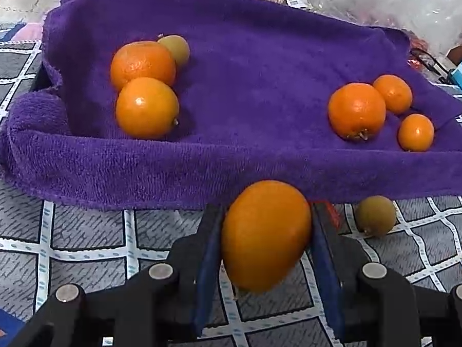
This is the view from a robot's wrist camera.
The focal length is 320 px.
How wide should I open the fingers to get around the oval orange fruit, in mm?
Approximately 41 mm
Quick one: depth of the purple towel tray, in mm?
Approximately 144 mm
